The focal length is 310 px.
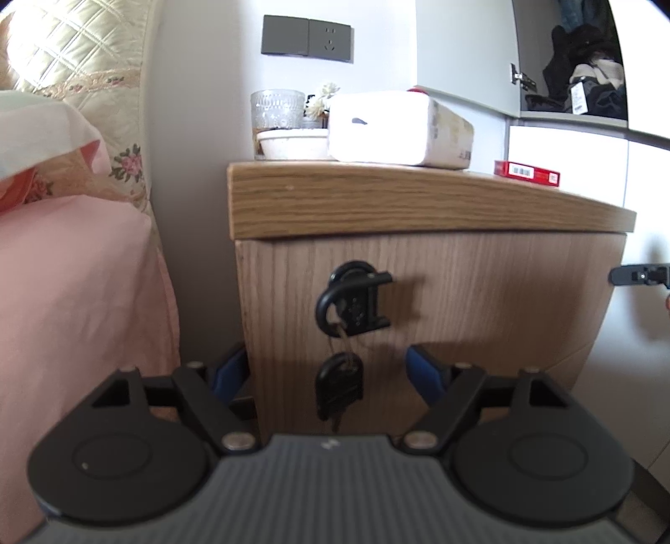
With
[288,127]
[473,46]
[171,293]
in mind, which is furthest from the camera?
[473,46]

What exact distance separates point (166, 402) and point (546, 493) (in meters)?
0.101

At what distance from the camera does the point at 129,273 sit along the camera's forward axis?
0.211m

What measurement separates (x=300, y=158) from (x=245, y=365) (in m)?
0.212

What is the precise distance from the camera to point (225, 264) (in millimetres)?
551

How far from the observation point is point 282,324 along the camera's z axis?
0.425ft

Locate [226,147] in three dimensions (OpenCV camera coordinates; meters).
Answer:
(-0.182, -0.223, 0.478)

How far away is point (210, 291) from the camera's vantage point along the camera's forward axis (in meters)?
0.558

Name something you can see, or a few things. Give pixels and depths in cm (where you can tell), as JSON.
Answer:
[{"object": "white bowl", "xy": [294, 143], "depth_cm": 27.3}, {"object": "glass", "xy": [278, 110]}, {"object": "pink bed", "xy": [70, 293], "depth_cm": 12.5}, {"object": "white tissue pack", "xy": [393, 126], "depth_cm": 20.4}, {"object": "red box", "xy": [527, 173], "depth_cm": 32.3}, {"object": "black handle", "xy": [356, 298], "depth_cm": 11.7}]

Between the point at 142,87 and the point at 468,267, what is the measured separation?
45.2 centimetres

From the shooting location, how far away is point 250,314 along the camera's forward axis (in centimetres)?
12.4

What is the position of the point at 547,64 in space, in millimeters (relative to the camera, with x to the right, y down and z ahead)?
(661, -652, 599)

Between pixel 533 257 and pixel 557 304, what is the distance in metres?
0.072

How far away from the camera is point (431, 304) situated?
0.154 metres

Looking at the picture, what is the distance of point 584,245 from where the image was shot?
0.191 meters

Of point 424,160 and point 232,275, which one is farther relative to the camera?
point 232,275

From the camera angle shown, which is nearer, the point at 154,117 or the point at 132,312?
the point at 132,312

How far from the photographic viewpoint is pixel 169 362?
247mm
